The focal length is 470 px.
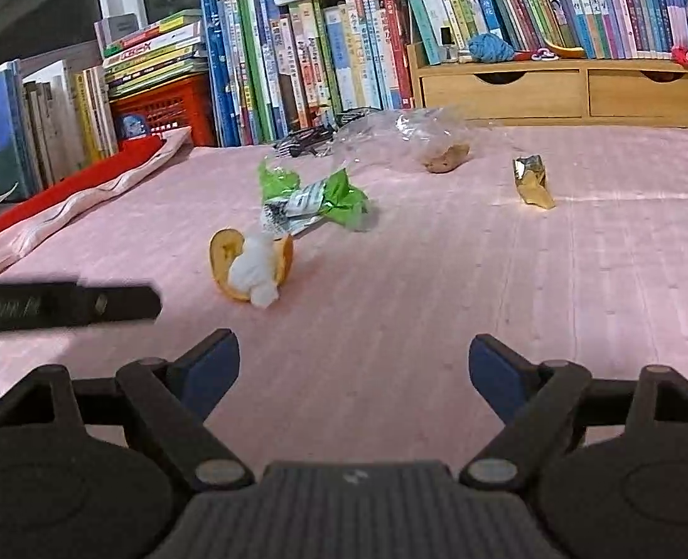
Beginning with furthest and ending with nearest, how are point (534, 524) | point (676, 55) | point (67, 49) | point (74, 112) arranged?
point (67, 49) → point (74, 112) → point (676, 55) → point (534, 524)

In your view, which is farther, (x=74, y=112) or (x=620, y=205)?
(x=74, y=112)

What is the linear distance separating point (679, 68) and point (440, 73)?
34.9cm

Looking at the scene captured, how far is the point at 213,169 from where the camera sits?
25.06 inches

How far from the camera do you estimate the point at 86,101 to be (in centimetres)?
72.2

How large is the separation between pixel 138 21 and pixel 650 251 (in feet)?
3.803

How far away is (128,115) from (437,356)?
2.652 feet

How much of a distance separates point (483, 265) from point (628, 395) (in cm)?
23.0

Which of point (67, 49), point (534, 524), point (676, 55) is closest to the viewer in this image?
point (534, 524)

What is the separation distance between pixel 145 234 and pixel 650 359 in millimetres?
454

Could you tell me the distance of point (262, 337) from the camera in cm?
27.6

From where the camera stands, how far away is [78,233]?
504 millimetres

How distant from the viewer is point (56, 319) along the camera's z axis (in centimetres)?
15.8

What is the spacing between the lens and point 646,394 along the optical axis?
0.072 metres

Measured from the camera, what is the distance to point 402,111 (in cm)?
47.3

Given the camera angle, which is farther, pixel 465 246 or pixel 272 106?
pixel 272 106

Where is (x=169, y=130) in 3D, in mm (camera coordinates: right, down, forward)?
(-322, -266, 781)

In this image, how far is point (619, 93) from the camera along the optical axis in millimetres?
524

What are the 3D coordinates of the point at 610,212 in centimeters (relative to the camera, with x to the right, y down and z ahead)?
(20.9, -4.8, 32.3)

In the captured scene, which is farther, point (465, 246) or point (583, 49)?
point (583, 49)

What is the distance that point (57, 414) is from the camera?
6.7cm

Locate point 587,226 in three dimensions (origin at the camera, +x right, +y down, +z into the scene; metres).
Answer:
(0.180, -0.036, 0.312)

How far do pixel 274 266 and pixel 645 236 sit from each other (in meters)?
0.263
